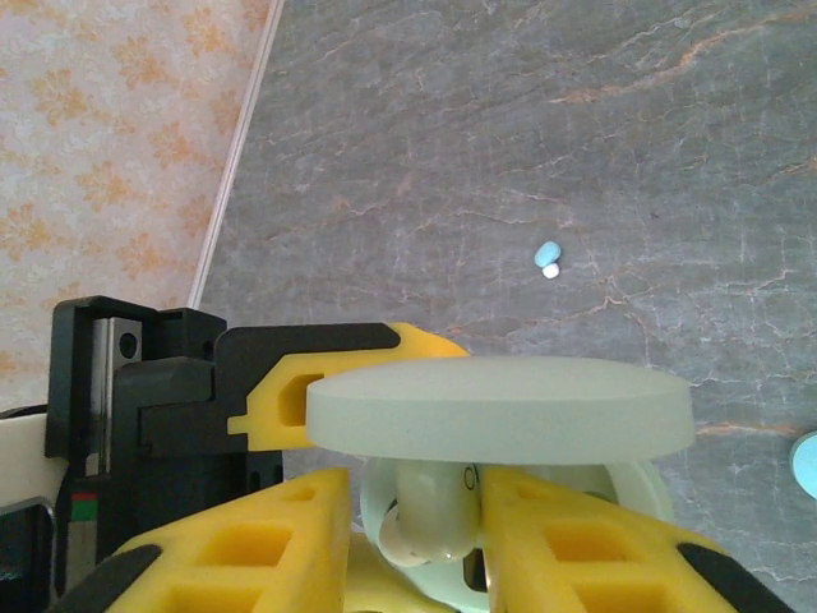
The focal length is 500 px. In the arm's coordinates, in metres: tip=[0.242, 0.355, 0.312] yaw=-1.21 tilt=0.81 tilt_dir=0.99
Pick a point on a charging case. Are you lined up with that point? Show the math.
Charging case: pixel (641, 492)
Spot straight below the gripper: (415, 490)
Offset right in the picture ≈ 0.037 m
Offset up in the picture ≈ 0.000 m
Picture right, in the arm's axes = (cos(yaw), sin(yaw)) = (cos(-1.21), sin(-1.21)) = (0.353, -0.936)
Picture up, in the arm's axes = (-sin(yaw), cos(yaw)) = (0.936, 0.353)
Move = offset right * picture right + offset up * picture up = 0.037 * (0.353, -0.936) + 0.000 * (0.936, 0.353) = (0.013, -0.035) m
New position = tip + move = (0.242, 0.355) + (0.013, -0.035) = (0.255, 0.320) m
Distance to move = sqrt(0.013^2 + (-0.035)^2) = 0.037 m
Lined up (within 0.02 m)? 0.037 >= 0.02, so no
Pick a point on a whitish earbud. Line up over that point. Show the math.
Whitish earbud: pixel (432, 526)
Spot straight below the gripper: (415, 490)
Offset right in the picture ≈ 0.007 m
Offset up in the picture ≈ -0.005 m
Picture right, in the arm's axes = (cos(yaw), sin(yaw)) = (cos(-1.21), sin(-1.21)) = (0.353, -0.936)
Picture up, in the arm's axes = (-sin(yaw), cos(yaw)) = (0.936, 0.353)
Move = offset right * picture right + offset up * picture up = 0.007 * (0.353, -0.936) + (-0.005) * (0.936, 0.353) = (-0.002, -0.008) m
New position = tip + move = (0.242, 0.355) + (-0.002, -0.008) = (0.240, 0.347) m
Distance to move = sqrt((-0.002)^2 + (-0.008)^2) = 0.008 m
Lined up already (within 0.02 m)? 0.008 < 0.02, so yes
